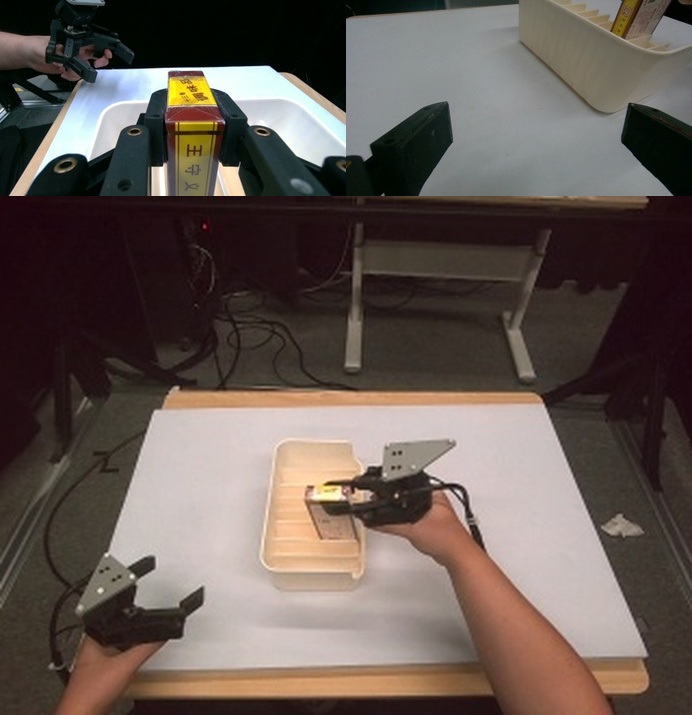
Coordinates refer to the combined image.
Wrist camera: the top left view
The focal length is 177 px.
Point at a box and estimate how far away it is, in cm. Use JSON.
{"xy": [192, 118], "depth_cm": 7.5}
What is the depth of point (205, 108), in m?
0.08
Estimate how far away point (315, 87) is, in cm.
118.2
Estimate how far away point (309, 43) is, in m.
1.14
